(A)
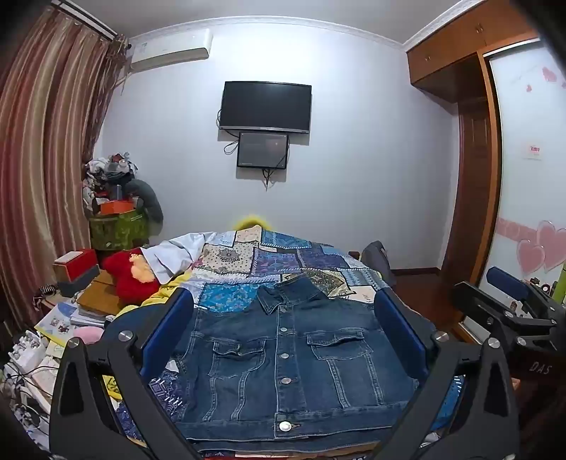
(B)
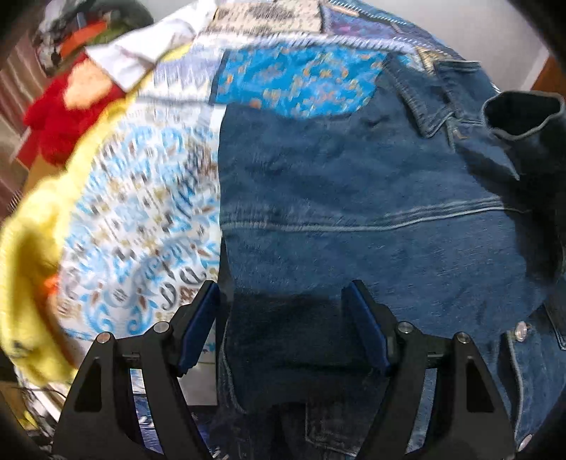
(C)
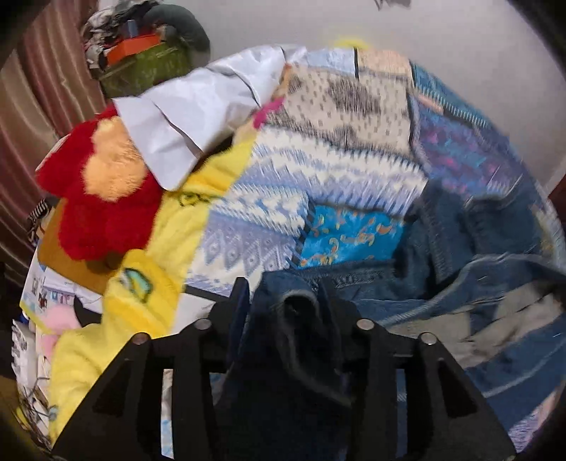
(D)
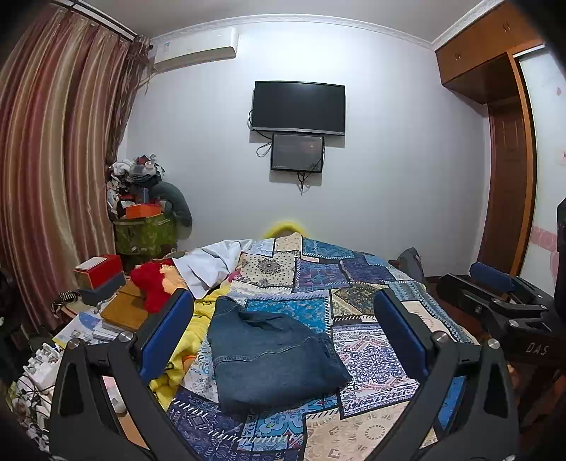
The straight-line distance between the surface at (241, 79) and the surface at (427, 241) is 232 cm.
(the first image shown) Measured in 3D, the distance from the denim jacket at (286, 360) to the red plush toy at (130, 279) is 62 cm.
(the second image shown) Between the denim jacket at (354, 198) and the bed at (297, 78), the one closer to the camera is the denim jacket.
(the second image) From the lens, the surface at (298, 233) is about 13 cm away.
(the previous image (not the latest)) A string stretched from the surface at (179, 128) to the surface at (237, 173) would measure 14 cm.
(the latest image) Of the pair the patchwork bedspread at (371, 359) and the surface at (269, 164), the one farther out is the surface at (269, 164).
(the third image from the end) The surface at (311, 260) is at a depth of 13 cm.
